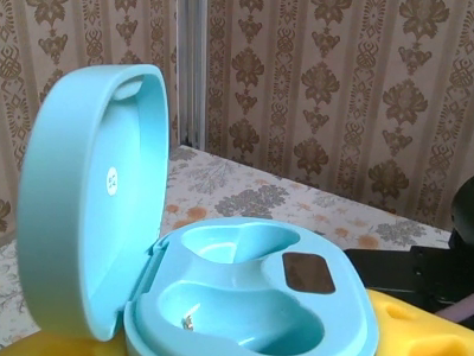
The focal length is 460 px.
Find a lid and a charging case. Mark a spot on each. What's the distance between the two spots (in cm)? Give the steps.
Lid: at (68, 243), depth ~ 5.8 cm
Charging case: at (244, 316), depth ~ 7.6 cm
Gap in the image plane ~ 2.7 cm
Depth gap = 7.6 - 5.8 = 1.8 cm
Straight-line distance = sqrt(gap in the image plane**2 + depth gap**2) = sqrt(2.7**2 + 1.8**2) = 3.2 cm
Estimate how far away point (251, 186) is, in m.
0.767
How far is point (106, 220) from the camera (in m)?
0.086
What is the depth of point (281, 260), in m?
0.086
